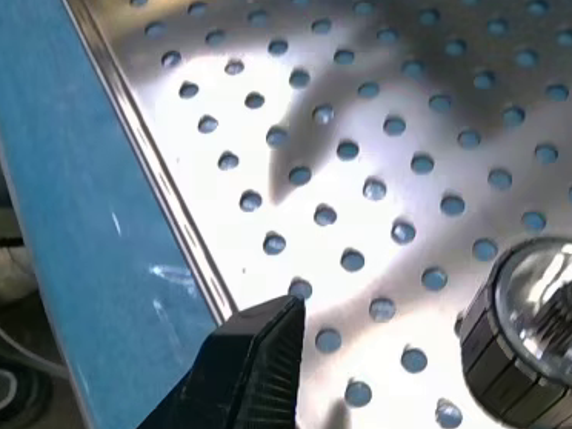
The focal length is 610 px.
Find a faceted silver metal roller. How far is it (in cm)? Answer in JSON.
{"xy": [534, 345], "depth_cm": 11.4}
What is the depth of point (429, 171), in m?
0.160
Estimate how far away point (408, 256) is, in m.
0.148
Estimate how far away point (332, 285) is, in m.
0.146
